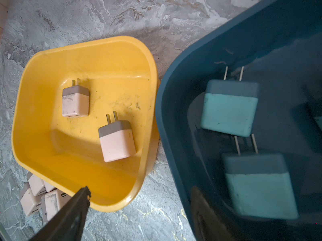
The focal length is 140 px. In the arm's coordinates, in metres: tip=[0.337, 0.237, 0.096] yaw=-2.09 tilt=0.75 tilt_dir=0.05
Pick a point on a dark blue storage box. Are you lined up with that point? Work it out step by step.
Dark blue storage box: at (174, 99)
Where the gripper would land if it went straight down: (173, 173)
Gap right in the picture ≈ 0.014 m
Gap up in the picture ≈ 0.074 m
Picture right, in the arm's axes = (cos(yaw), sin(yaw)) = (cos(-2.09), sin(-2.09)) = (-0.496, -0.868)
Picture up, in the arm's axes = (-sin(yaw), cos(yaw)) = (0.868, -0.496)
Move = gap right × picture right + gap up × picture up = 0.014 × (-0.496, -0.868) + 0.074 × (0.868, -0.496) = (0.057, -0.049) m
Goal = tip + move = (0.337, 0.237) + (0.057, -0.049) = (0.394, 0.188) m
Distance to move = √(0.057² + (-0.049)²) = 0.075 m
Lined up (within 0.02 m)? 0.075 ≥ 0.02, so no
